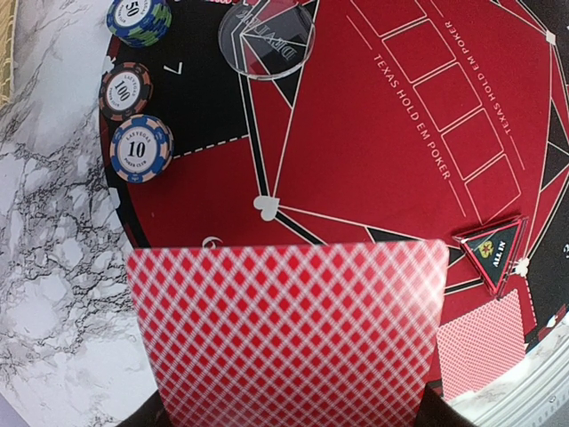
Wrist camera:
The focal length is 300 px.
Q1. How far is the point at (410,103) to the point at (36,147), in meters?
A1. Approximately 0.283 m

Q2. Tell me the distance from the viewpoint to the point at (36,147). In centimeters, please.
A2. Approximately 17.7 cm

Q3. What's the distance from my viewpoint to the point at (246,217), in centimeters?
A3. Approximately 18.5 cm

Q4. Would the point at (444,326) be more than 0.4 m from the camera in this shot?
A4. No

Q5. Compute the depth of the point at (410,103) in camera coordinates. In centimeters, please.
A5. Approximately 17.4 cm

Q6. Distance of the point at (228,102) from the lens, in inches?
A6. Approximately 6.9 in

